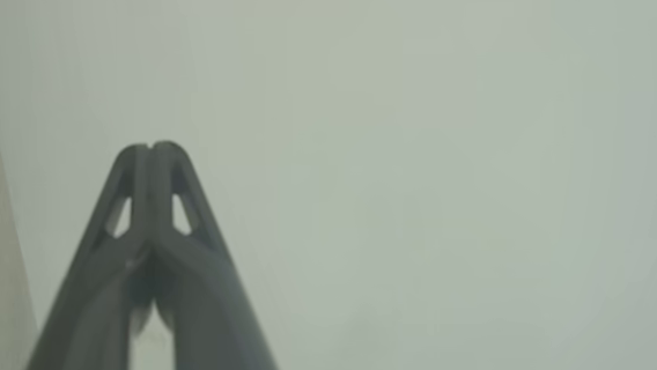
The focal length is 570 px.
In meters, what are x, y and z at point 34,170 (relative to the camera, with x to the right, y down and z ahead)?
(-0.361, -0.013, 0.646)

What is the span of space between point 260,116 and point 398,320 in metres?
0.438

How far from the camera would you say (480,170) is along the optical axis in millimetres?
823

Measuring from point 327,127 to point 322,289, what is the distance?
0.296 meters

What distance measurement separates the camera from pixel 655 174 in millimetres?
902

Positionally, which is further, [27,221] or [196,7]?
[27,221]

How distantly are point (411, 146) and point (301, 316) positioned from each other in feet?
1.111

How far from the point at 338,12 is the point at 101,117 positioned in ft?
0.970

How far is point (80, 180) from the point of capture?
673 millimetres

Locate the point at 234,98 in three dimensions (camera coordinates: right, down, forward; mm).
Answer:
(-108, -100, 655)

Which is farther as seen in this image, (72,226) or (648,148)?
(648,148)

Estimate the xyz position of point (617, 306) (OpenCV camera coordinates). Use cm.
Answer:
(41.6, 17.7, 98.9)

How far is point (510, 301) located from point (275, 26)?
2.026 feet

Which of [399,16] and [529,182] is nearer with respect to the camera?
[399,16]

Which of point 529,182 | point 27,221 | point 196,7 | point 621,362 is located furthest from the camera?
point 621,362

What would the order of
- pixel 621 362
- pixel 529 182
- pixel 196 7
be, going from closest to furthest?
pixel 196 7 < pixel 529 182 < pixel 621 362

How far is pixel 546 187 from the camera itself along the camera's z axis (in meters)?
0.873

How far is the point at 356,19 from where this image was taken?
2.079 feet

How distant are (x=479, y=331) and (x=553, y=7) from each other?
0.525 metres

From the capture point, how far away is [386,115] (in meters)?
0.727

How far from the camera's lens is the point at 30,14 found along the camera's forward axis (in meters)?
0.525

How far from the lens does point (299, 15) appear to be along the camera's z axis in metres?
0.612

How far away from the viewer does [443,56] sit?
693mm
